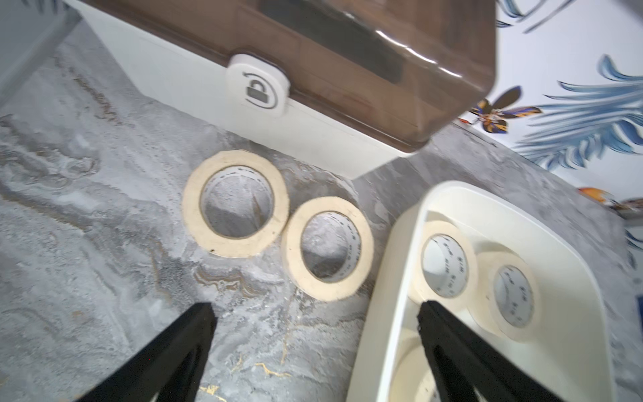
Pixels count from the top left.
left/right distance from the fingertips to the art tape roll seen at 505,307
Use cm.

Right by 29.9 cm.

What is the forward (approach-axis) distance from the jaw tips to the art tape roll seen at 505,307? Use cm.

Roughly 17.5 cm.

